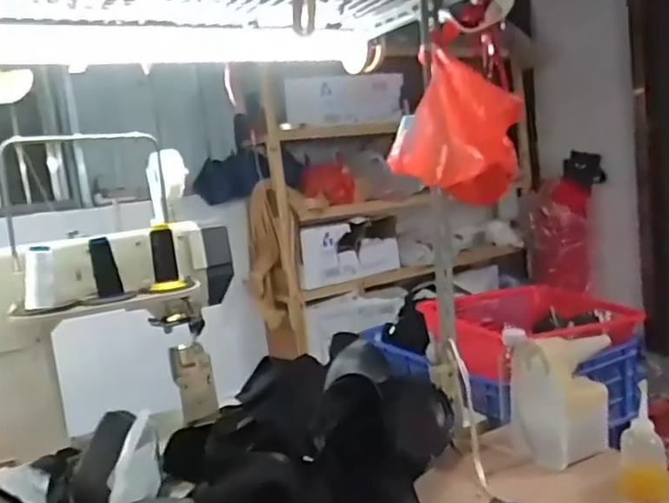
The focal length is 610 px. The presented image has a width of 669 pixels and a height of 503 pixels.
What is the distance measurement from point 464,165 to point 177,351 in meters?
0.643

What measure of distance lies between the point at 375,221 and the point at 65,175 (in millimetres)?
1182

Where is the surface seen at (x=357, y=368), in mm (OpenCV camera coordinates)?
(39, 197, 1025)

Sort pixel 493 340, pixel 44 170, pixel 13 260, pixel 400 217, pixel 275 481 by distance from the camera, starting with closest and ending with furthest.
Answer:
1. pixel 275 481
2. pixel 13 260
3. pixel 493 340
4. pixel 44 170
5. pixel 400 217

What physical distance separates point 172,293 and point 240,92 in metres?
1.432

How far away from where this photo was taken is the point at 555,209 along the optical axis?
2.671 metres

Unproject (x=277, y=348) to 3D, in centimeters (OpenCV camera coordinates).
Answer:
(-22.8, 38.9, 244.1)

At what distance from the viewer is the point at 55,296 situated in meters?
1.012

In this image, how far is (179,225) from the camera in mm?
1154

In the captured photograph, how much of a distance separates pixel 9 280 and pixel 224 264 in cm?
35.9

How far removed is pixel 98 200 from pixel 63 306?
4.589ft

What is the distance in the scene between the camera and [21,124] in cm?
216.0

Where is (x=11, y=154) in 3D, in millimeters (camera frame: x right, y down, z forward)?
(-1146, -345, 2184)

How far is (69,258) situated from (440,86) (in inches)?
26.66

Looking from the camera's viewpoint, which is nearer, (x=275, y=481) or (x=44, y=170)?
(x=275, y=481)

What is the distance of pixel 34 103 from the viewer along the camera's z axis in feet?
7.032

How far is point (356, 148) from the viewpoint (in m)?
2.464

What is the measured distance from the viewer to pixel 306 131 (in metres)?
2.416

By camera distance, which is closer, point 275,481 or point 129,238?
point 275,481

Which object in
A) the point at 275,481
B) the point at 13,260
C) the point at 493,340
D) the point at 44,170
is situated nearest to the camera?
the point at 275,481

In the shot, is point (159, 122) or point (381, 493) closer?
point (381, 493)

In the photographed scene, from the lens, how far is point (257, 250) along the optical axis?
2383 millimetres

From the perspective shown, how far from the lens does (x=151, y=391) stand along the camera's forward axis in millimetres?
1554
